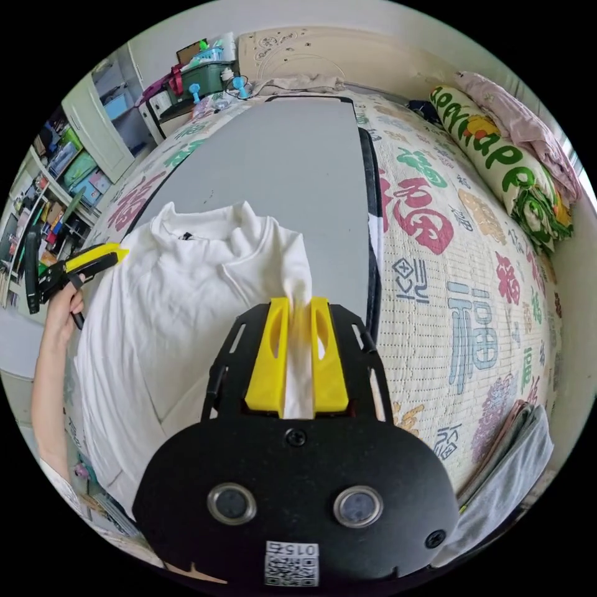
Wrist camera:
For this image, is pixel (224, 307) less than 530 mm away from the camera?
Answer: Yes.
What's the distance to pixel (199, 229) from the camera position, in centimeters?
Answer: 27.2 cm.
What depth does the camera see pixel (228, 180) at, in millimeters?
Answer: 340 mm.
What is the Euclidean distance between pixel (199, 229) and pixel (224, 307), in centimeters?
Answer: 16.0 cm.
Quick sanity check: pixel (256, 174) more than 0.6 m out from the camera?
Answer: No.
